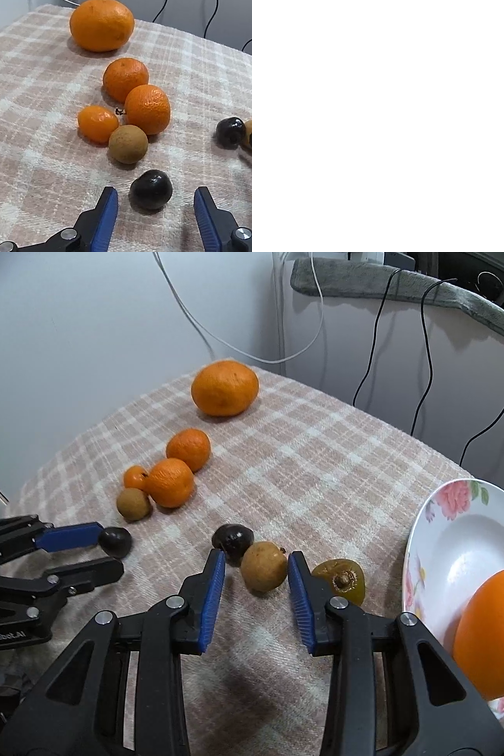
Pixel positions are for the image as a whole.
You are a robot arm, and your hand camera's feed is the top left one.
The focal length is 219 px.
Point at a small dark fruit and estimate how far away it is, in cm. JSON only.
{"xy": [150, 189], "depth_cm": 11.6}
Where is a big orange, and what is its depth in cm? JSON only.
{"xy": [102, 25], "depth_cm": 19.5}
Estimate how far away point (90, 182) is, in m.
0.129
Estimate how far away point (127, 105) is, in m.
0.154
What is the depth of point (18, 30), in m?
0.229
